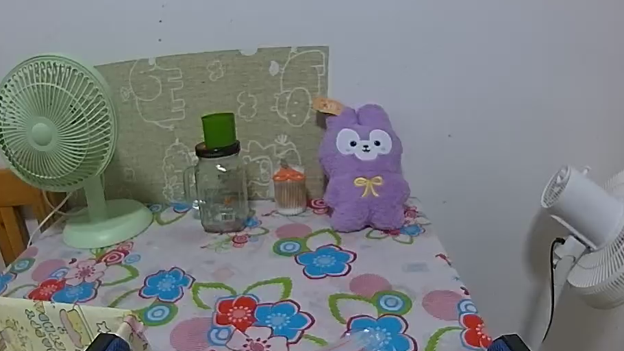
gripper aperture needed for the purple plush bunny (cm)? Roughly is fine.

12 cm.

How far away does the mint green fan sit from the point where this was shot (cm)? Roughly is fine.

51 cm.

